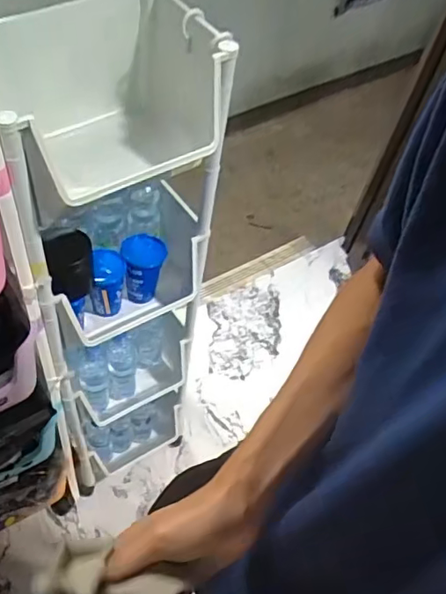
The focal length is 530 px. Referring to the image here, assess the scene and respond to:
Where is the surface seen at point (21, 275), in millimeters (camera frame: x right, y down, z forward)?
(-312, -32, 799)

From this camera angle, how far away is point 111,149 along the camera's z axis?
3.155ft

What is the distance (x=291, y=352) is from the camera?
213.0cm

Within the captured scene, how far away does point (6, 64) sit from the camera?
960 mm

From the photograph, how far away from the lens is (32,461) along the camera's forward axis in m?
1.164

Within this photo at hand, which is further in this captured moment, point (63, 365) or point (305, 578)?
point (63, 365)

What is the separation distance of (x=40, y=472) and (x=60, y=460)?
2.40 inches

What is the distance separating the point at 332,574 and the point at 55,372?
0.781 m

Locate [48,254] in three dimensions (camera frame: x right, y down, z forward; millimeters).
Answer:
(-281, -64, 842)

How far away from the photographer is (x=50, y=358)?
989 mm

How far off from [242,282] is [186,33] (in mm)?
1843

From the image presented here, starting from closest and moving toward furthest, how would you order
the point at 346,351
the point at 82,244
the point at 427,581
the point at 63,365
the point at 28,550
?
the point at 427,581 → the point at 346,351 → the point at 82,244 → the point at 63,365 → the point at 28,550

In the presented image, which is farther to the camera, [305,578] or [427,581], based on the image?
[305,578]

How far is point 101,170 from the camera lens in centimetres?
96.6

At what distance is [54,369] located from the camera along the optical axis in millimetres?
1017

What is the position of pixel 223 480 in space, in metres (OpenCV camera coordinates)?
(-0.001, 0.145, 0.402)

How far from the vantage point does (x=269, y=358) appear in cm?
208.2

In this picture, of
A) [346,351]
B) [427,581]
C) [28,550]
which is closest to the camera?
[427,581]

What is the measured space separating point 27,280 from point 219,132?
355mm

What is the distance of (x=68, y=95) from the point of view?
46.25 inches

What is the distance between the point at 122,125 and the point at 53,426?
0.648 m

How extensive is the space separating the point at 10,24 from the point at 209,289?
6.037 ft
